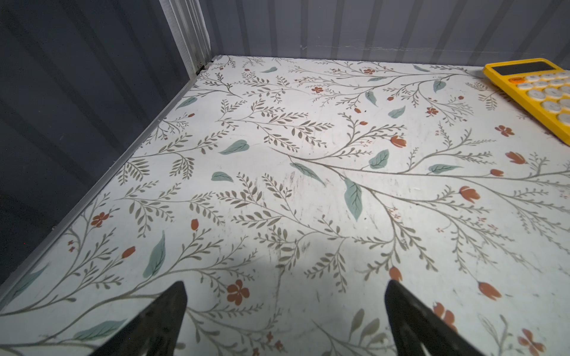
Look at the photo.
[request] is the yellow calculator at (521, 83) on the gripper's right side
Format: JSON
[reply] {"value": true}
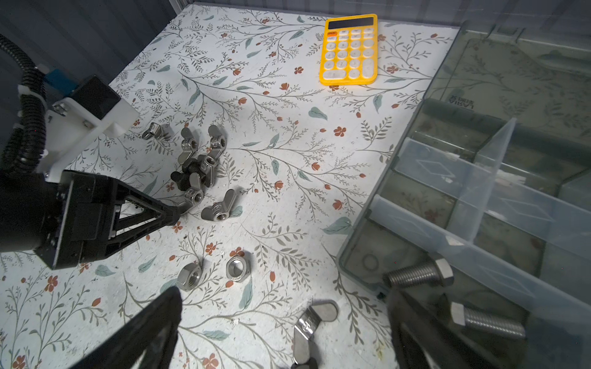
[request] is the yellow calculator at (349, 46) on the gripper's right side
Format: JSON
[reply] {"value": true}
